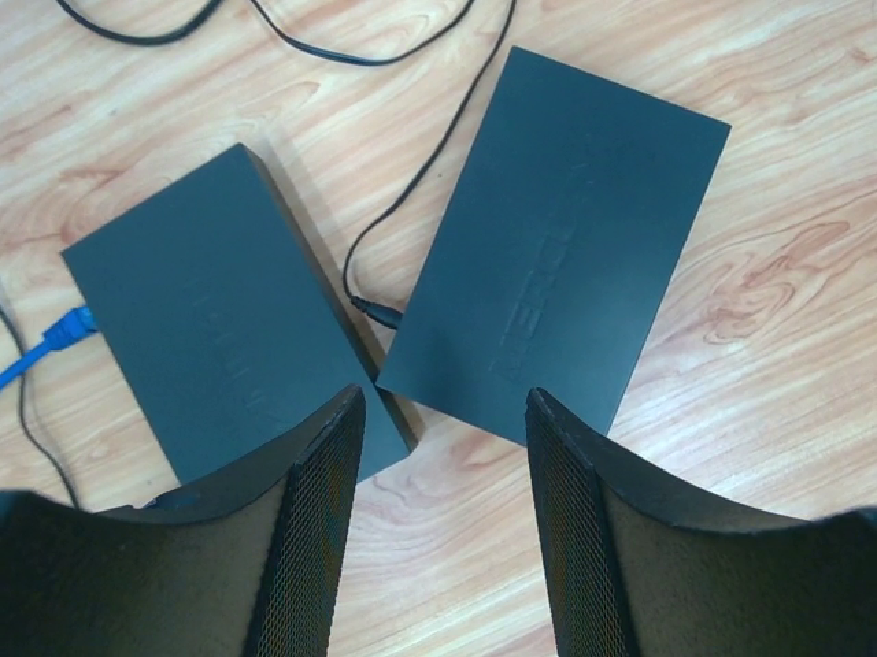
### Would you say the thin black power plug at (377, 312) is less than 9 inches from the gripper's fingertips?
yes

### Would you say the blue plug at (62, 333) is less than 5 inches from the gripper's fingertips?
no

